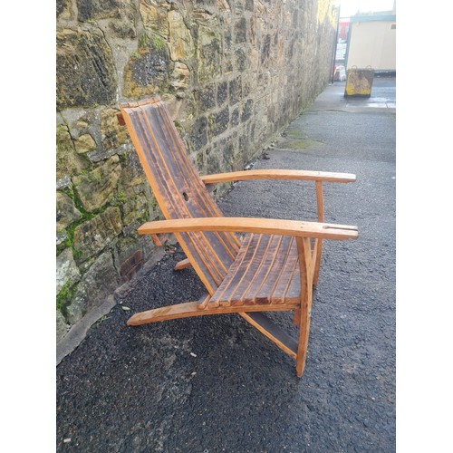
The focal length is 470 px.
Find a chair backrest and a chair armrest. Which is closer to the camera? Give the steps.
Chair backrest: at (179, 187), depth ≈ 195.4 cm
Chair armrest: at (250, 226), depth ≈ 153.5 cm
Comparison: 153.5 < 195.4
Closer: chair armrest
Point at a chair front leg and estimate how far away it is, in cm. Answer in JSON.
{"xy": [303, 301], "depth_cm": 157.3}
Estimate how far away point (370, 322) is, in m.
1.984
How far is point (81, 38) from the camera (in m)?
1.735
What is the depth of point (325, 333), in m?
1.935
